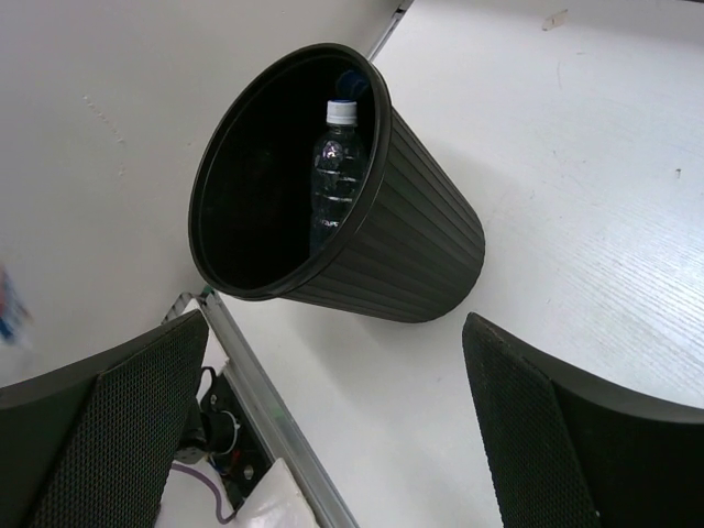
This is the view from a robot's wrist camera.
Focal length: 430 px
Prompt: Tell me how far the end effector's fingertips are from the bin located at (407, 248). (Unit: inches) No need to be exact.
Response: 10

